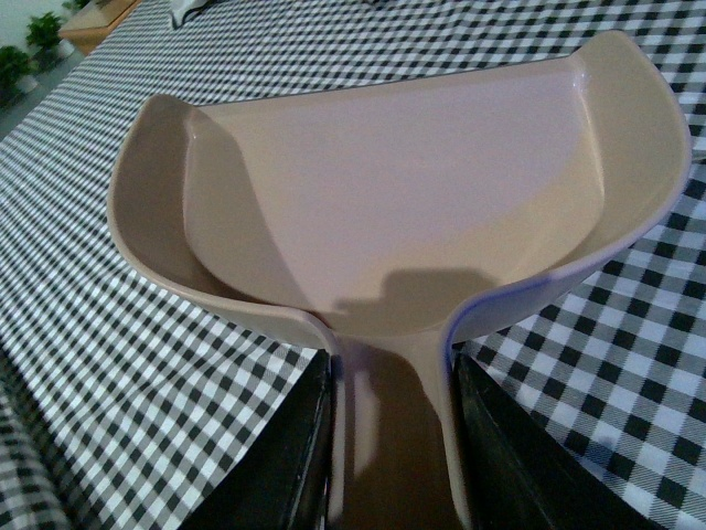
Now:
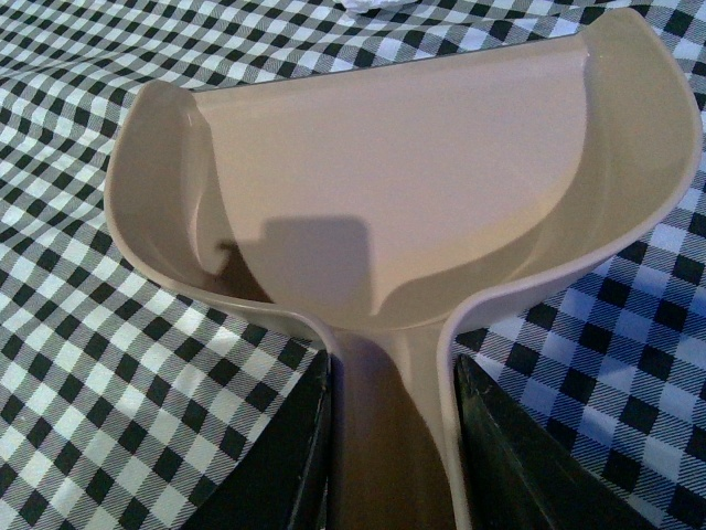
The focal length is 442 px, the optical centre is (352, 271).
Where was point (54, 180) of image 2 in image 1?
[227, 322]
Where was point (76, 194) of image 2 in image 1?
[242, 334]
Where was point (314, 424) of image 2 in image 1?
on the gripper
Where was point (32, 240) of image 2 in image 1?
[215, 367]
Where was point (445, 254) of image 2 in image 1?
hidden
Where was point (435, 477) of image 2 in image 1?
on the gripper
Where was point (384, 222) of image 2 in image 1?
hidden
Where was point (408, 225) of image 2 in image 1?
hidden
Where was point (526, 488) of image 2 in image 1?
on the gripper
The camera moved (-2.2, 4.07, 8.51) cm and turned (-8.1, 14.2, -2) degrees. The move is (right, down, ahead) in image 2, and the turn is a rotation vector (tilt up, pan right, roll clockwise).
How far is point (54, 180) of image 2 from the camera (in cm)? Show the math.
Same point in image 1: (227, 322)
Lens distortion: small
Corrected for the turn = (227, 322) rotated by (8.1, -14.2, 2) degrees = (97, 254)
Disparity in y = 254 - 180 = 74 px
Pixels from centre = 254 - 271 = -17 px
Depth = (focal length * move down - pixels from centre * move ahead) / disparity = (442 * 4.07 - (-17) * 8.51) / 74 = (1798.94 - (-144.67)) / 74 = 1943.61 / 74 = 26.3 cm
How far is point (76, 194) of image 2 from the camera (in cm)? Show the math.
Same point in image 1: (242, 334)
Lens distortion: small
Corrected for the turn = (242, 334) rotated by (8.1, -14.2, 2) degrees = (116, 268)
Disparity in y = 268 - 194 = 74 px
Pixels from centre = 268 - 271 = -3 px
Depth = (focal length * move down - pixels from centre * move ahead) / disparity = (442 * 4.07 - (-3) * 8.51) / 74 = (1798.94 - (-25.53)) / 74 = 1824.47 / 74 = 24.7 cm
